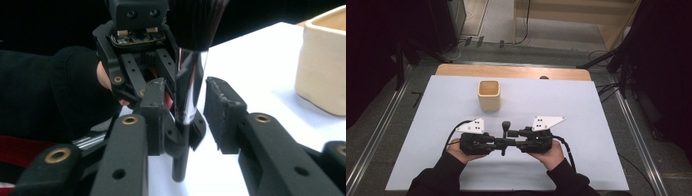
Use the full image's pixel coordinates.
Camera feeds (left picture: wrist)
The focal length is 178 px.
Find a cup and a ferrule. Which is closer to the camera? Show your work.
Cup: pixel (322, 61), depth ≈ 21.1 cm
Ferrule: pixel (188, 89), depth ≈ 9.2 cm
Comparison: 9.2 < 21.1
Closer: ferrule
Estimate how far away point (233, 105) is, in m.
0.071
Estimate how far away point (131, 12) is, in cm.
15.2
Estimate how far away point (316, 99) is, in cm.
24.1
